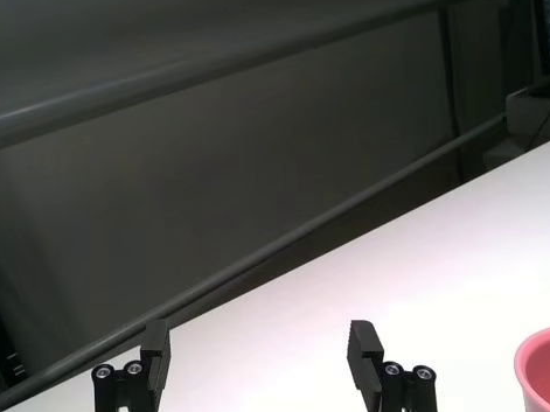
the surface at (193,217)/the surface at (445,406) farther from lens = The surface at (193,217)
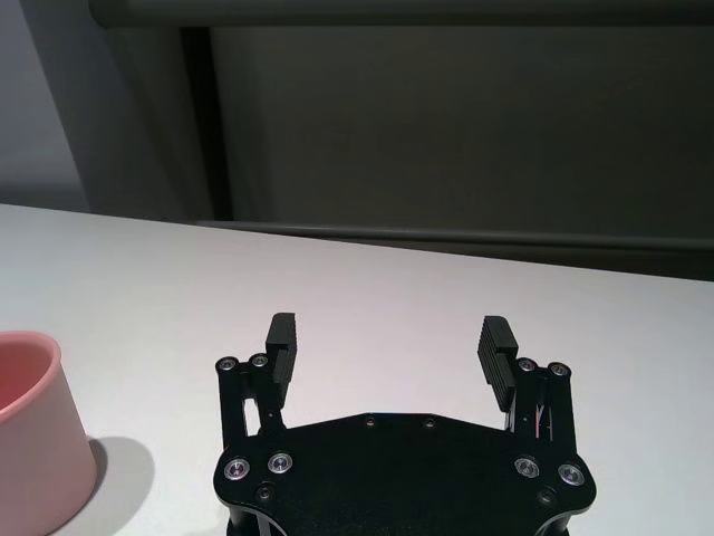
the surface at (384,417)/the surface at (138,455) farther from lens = The surface at (138,455)
